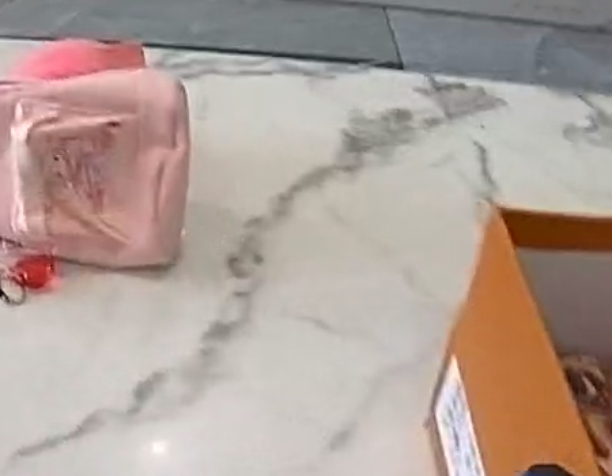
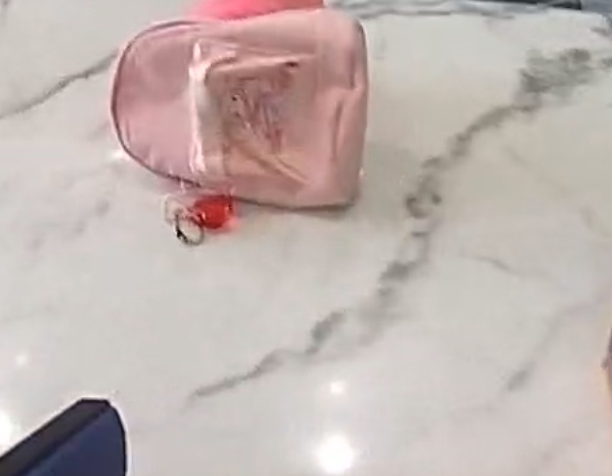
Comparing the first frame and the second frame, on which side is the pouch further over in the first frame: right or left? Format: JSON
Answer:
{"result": "left"}
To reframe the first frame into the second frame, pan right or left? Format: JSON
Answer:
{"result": "left"}
